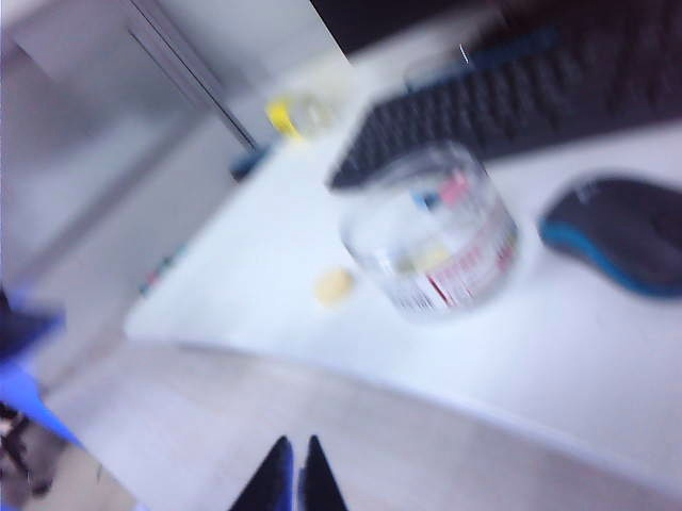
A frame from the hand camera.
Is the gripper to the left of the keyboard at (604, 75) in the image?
yep
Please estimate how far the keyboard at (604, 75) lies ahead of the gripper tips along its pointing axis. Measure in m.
0.304
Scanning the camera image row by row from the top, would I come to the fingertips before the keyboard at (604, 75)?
nope
